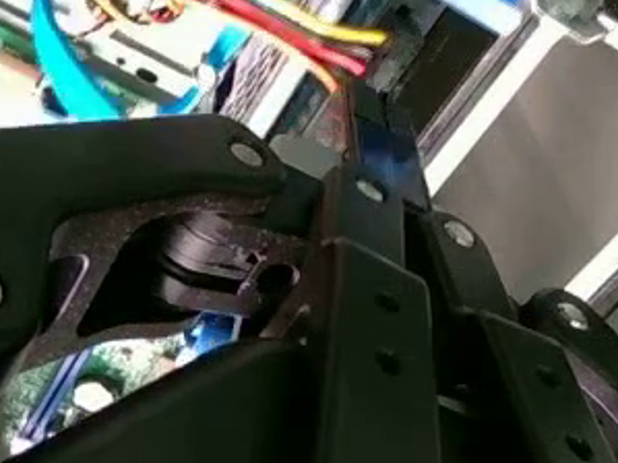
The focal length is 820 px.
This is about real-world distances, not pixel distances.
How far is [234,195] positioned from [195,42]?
0.730ft

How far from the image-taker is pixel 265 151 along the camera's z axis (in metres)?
0.12

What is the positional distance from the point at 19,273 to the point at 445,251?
6.7 cm

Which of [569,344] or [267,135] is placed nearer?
[569,344]

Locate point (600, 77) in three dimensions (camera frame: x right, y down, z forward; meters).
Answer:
(0.089, -0.047, 0.246)

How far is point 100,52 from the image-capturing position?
0.32 m

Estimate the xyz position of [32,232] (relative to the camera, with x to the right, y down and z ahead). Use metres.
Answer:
(-0.027, 0.000, 0.080)

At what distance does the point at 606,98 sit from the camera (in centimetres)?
23.9

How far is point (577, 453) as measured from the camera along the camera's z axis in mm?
88

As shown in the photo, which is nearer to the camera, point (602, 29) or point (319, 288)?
point (319, 288)

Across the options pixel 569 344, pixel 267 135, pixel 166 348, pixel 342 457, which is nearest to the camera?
pixel 342 457

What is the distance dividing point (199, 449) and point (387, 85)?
0.11 metres

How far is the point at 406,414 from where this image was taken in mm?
79

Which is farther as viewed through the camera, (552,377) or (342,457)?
(552,377)

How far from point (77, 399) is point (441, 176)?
0.28m

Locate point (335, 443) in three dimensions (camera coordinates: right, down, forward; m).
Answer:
(0.002, 0.018, 0.071)

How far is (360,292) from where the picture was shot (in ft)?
0.30

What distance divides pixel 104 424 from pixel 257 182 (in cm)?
4.6

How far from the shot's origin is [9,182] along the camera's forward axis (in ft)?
0.28

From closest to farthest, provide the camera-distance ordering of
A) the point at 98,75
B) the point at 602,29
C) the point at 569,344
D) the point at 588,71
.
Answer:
1. the point at 569,344
2. the point at 602,29
3. the point at 588,71
4. the point at 98,75

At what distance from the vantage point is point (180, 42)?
1.039 feet

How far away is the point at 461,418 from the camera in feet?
0.31
